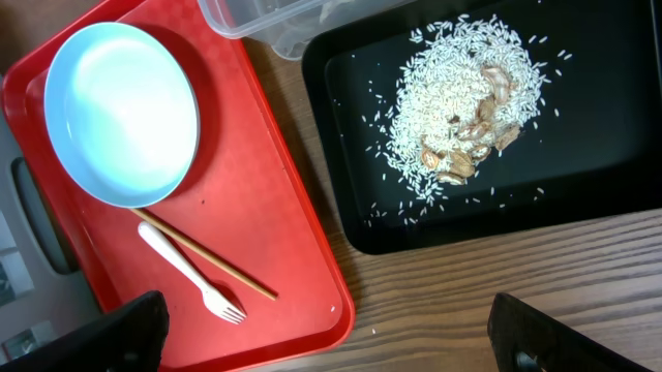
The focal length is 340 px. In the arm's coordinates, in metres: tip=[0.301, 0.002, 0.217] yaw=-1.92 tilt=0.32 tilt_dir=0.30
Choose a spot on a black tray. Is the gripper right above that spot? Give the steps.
Black tray: pixel (594, 166)
Spot straight below the gripper: (376, 181)
Offset right in the image ≈ 0.174 m
Offset up in the image ≈ 0.020 m
Image right, in the arm's axes = (cos(yaw), sin(yaw)) = (cos(-1.92), sin(-1.92)) = (-0.342, -0.940)
Image up, in the arm's axes = (-sin(yaw), cos(yaw)) = (0.940, -0.342)
Move = offset right × image right + offset up × image up = 0.174 × (-0.342, -0.940) + 0.020 × (0.940, -0.342) = (-0.041, -0.170) m
Goal = tip + move = (0.301, 0.002) + (-0.041, -0.170) = (0.260, -0.168) m
Length of the move = √((-0.041)² + (-0.170)²) = 0.175 m
Lined up (within 0.02 m)? 0.175 ≥ 0.02, so no
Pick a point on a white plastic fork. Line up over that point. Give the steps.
White plastic fork: pixel (217, 303)
Spot straight below the gripper: (376, 181)
Offset right in the image ≈ -0.168 m
Offset up in the image ≈ -0.141 m
Image right, in the arm's axes = (cos(yaw), sin(yaw)) = (cos(-1.92), sin(-1.92)) = (-0.342, -0.940)
Image up, in the arm's axes = (-sin(yaw), cos(yaw)) = (0.940, -0.342)
Move = offset right × image right + offset up × image up = -0.168 × (-0.342, -0.940) + (-0.141) × (0.940, -0.342) = (-0.075, 0.206) m
Goal = tip + move = (0.301, 0.002) + (-0.075, 0.206) = (0.226, 0.208) m
Length of the move = √((-0.075)² + 0.206²) = 0.219 m
Lined up before moving (within 0.02 m)? 0.219 ≥ 0.02, so no
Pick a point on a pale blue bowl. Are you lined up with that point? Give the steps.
Pale blue bowl: pixel (120, 106)
Spot straight below the gripper: (376, 181)
Offset right in the image ≈ -0.271 m
Offset up in the image ≈ 0.071 m
Image right, in the arm's axes = (cos(yaw), sin(yaw)) = (cos(-1.92), sin(-1.92)) = (-0.342, -0.940)
Image up, in the arm's axes = (-sin(yaw), cos(yaw)) = (0.940, -0.342)
Move = offset right × image right + offset up × image up = -0.271 × (-0.342, -0.940) + 0.071 × (0.940, -0.342) = (0.159, 0.230) m
Goal = tip + move = (0.301, 0.002) + (0.159, 0.230) = (0.460, 0.232) m
Length of the move = √(0.159² + 0.230²) = 0.280 m
Lined up (within 0.02 m)? 0.280 ≥ 0.02, so no
